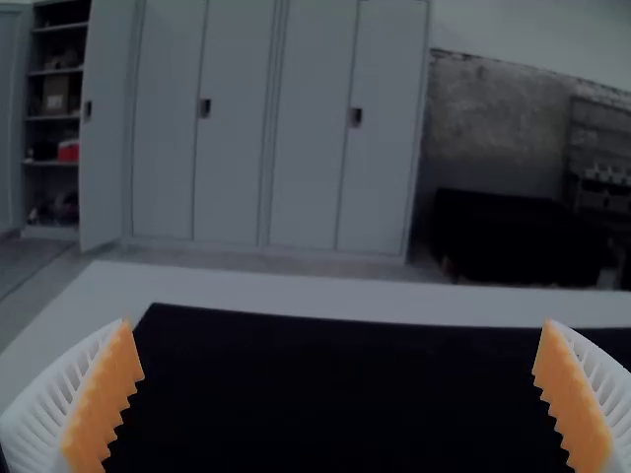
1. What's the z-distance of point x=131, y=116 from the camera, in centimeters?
I'd say 337.8 cm.
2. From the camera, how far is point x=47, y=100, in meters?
The depth is 3.432 m.
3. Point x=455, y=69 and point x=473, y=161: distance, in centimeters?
Somewhere around 74.0 cm.
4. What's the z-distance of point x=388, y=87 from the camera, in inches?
About 133.8 in from the camera.
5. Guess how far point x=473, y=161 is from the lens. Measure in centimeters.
It's about 411.5 cm away.
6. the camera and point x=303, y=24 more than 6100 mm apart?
No
